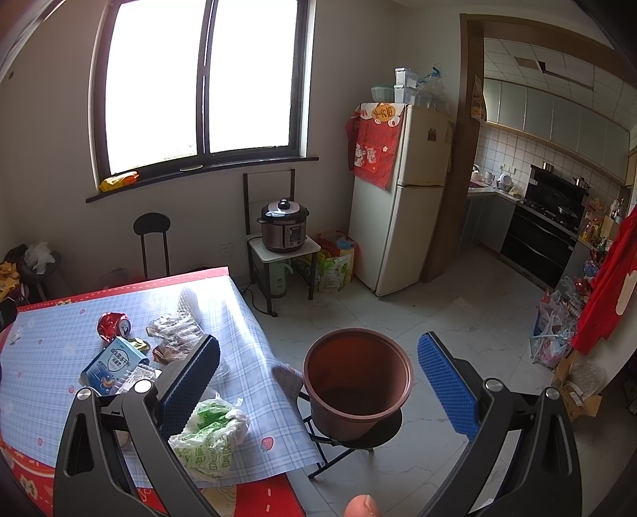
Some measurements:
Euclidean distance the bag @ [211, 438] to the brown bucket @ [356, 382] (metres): 0.48
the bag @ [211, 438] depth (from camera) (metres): 0.28
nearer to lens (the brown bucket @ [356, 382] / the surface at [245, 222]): brown bucket @ [356, 382]
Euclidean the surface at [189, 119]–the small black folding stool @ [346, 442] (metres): 1.80
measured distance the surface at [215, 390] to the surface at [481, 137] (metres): 4.01
